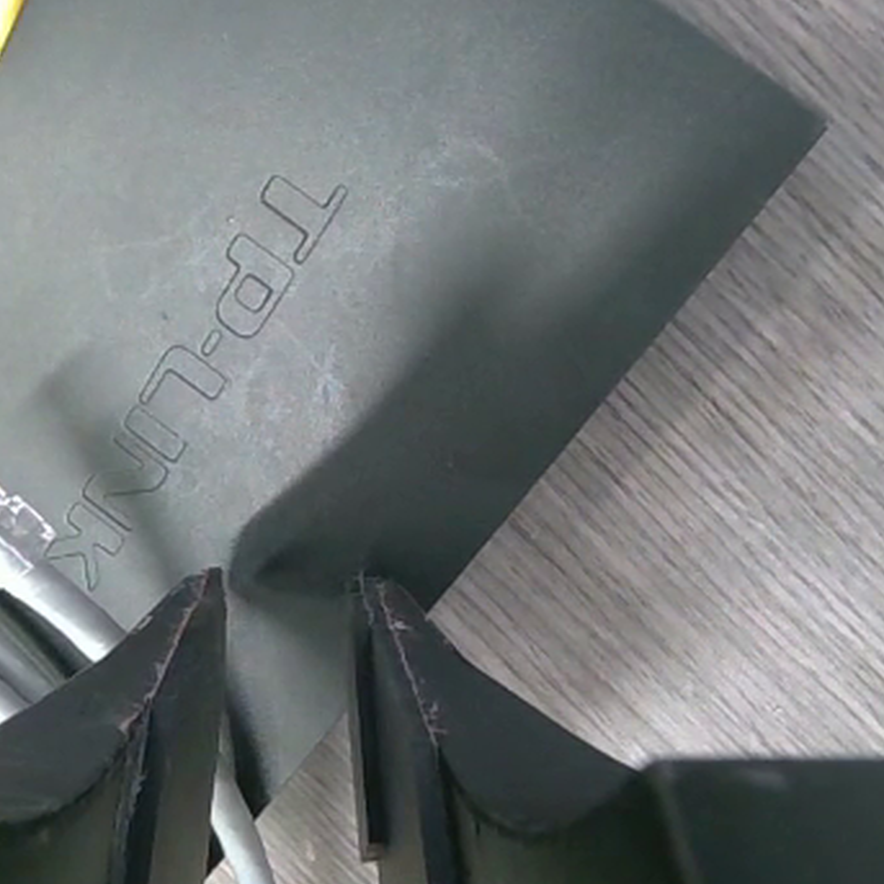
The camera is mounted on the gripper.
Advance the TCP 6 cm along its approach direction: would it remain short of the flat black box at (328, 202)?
no
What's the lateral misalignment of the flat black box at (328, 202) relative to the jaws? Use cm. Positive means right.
0.6
